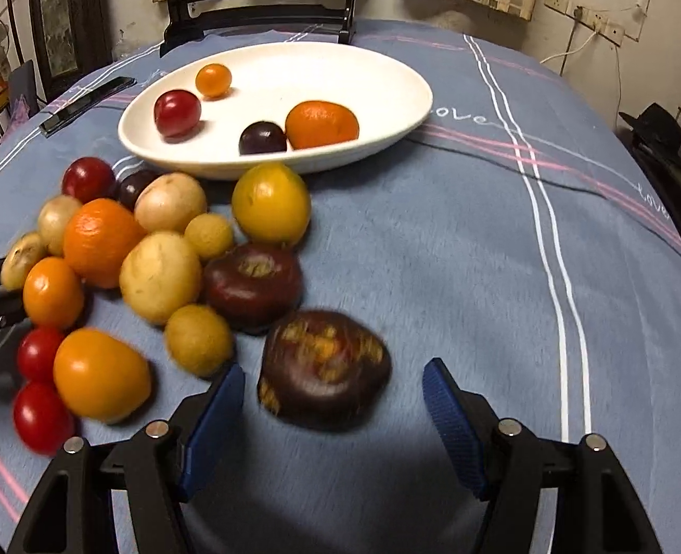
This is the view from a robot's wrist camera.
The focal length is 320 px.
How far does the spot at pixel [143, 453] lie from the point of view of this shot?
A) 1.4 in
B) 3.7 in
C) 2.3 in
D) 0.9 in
C) 2.3 in
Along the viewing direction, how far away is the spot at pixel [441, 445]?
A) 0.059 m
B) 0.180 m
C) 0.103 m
C) 0.103 m
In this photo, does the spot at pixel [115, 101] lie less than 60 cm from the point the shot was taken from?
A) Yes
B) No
A) Yes
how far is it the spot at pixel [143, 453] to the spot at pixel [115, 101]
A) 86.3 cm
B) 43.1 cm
B) 43.1 cm
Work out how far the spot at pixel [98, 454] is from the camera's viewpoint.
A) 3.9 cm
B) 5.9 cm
B) 5.9 cm
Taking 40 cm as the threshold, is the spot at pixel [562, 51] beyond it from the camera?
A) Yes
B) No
A) Yes
